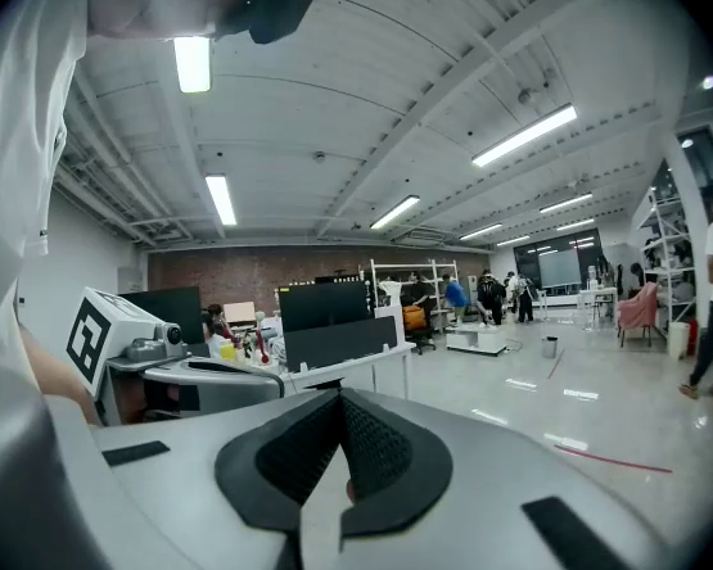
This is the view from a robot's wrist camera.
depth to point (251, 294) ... 369 centimeters.
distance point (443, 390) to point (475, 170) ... 317 centimeters.
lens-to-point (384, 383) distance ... 244 centimeters.
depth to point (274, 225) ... 369 centimeters.
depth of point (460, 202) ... 329 centimeters.
